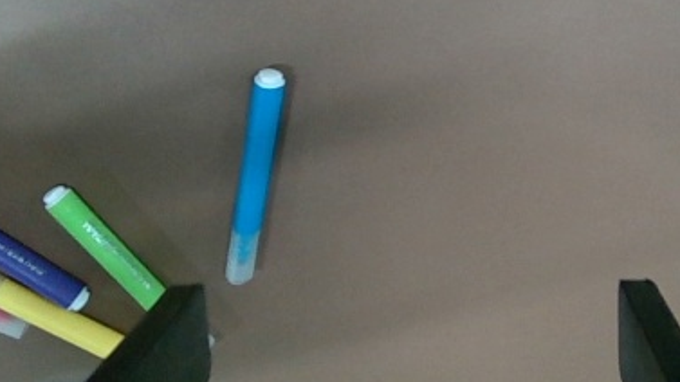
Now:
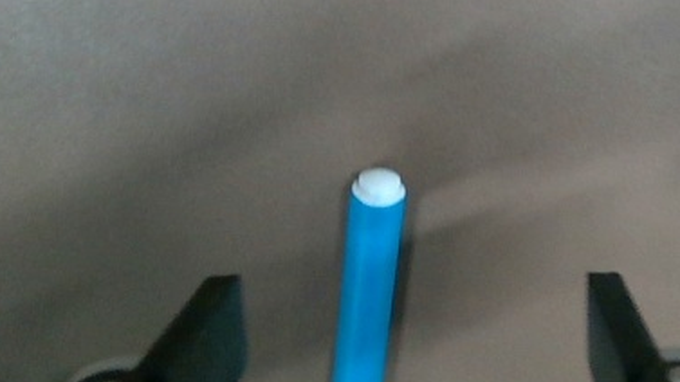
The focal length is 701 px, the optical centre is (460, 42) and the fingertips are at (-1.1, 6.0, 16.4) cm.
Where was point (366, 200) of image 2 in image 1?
[262, 85]
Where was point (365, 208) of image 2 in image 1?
[261, 90]
